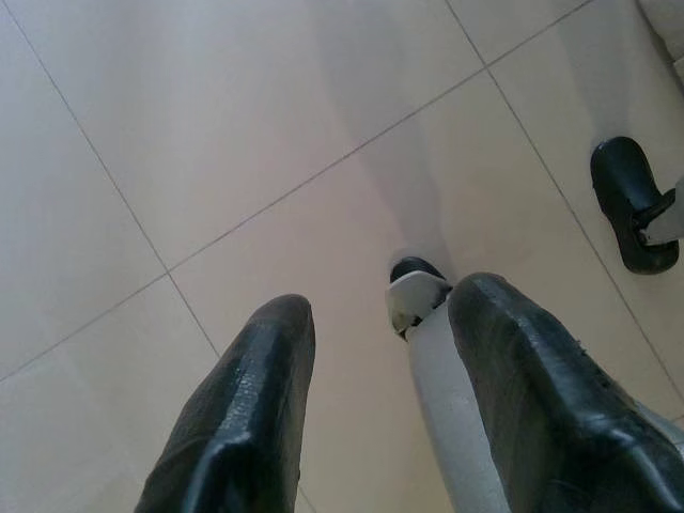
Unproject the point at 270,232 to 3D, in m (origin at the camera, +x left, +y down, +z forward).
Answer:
(0.117, -0.039, 0.687)

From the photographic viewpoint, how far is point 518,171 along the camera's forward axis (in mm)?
643

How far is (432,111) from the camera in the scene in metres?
0.648

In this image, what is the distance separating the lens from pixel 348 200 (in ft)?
2.192

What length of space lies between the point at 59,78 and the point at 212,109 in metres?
0.266

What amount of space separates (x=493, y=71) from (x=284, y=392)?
0.684 metres

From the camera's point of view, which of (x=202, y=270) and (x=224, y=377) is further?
(x=202, y=270)

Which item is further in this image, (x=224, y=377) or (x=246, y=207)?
(x=246, y=207)

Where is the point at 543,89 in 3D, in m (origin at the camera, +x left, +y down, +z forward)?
(-0.288, -0.245, 0.634)

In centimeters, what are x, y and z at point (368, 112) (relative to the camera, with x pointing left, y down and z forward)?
(-3.3, -21.4, 65.0)

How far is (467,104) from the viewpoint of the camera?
642 mm

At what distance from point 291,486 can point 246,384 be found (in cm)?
2.1

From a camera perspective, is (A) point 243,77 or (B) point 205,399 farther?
(A) point 243,77

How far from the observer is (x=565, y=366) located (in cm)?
6.3

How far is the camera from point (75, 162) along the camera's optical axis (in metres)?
0.714

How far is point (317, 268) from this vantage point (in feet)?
2.232

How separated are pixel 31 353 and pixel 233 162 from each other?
487 mm

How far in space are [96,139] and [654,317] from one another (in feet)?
2.972

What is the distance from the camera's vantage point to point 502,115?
0.639 meters

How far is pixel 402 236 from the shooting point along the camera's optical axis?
0.661 metres

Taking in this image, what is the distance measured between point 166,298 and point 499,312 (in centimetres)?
70.6
